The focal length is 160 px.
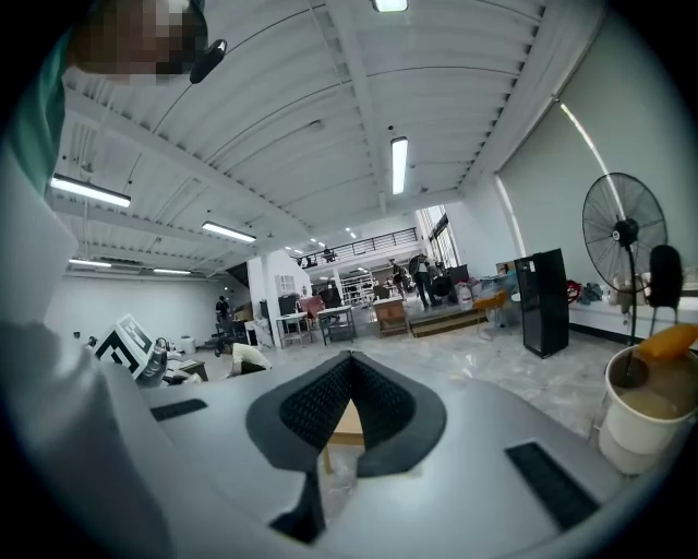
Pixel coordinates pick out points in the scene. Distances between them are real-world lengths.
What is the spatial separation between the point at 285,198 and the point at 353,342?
11.000 ft

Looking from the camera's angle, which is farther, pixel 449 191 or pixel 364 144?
pixel 449 191

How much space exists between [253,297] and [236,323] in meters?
1.009

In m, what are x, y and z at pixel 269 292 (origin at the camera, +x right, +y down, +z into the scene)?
(-2.432, 0.580, 4.622)

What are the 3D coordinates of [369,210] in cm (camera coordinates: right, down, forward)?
(44.7, -155.5, 393.9)

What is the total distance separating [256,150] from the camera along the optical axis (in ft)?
5.193

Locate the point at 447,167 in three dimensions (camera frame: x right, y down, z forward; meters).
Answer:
(1.827, -1.990, 2.550)

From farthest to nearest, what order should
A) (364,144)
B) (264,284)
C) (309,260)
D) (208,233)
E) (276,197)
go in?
(309,260)
(264,284)
(208,233)
(276,197)
(364,144)

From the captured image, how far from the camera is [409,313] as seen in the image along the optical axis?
412.6 cm

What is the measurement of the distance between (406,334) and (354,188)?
3.157m

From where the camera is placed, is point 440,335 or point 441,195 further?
point 441,195

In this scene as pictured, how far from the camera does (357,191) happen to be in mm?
3078

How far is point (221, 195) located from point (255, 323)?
3.360 meters

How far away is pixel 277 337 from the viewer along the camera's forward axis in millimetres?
4305

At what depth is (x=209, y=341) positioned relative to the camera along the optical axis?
4894 millimetres

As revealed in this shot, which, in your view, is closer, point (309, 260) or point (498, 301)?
point (498, 301)

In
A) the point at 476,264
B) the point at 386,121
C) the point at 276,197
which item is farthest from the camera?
the point at 476,264

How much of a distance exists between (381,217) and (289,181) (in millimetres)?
2323

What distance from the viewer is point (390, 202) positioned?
3.807 metres

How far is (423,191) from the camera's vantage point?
2.705m

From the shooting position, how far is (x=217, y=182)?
1693 millimetres

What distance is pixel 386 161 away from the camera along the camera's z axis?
228.3 centimetres

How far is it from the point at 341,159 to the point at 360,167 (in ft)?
1.209
